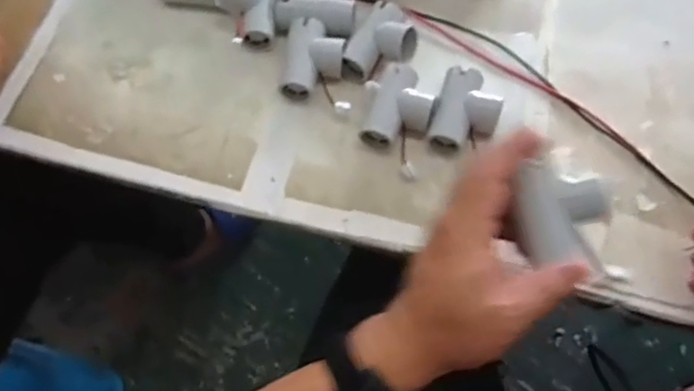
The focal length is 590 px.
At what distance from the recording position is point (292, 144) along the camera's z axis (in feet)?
1.75

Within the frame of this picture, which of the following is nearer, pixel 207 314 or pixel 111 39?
pixel 111 39

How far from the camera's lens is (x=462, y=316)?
1.171ft

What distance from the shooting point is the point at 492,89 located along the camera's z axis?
54.6 cm

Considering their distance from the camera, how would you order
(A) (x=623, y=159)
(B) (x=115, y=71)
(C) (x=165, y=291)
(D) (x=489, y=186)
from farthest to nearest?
1. (C) (x=165, y=291)
2. (B) (x=115, y=71)
3. (A) (x=623, y=159)
4. (D) (x=489, y=186)

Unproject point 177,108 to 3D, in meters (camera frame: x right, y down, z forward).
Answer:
(-0.158, -0.081, 0.551)

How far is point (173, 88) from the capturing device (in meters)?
0.56

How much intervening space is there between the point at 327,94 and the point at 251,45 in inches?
3.80

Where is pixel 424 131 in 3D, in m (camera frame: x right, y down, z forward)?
(0.067, -0.056, 0.517)

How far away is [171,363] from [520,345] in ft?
2.31

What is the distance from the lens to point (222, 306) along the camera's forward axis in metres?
1.23

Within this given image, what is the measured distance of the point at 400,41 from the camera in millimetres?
534

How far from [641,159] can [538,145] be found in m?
0.19

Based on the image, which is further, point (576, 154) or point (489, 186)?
point (576, 154)

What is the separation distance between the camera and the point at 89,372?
1.17 m

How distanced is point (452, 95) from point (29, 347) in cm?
98.1

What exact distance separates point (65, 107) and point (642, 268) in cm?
53.3

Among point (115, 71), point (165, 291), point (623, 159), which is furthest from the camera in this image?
point (165, 291)

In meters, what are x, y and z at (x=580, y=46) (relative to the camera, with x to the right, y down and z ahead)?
(0.224, -0.143, 0.565)

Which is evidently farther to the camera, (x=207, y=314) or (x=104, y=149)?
(x=207, y=314)

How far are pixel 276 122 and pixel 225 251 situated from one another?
0.76 meters

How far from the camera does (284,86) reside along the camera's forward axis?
540mm

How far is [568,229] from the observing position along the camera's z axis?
376mm
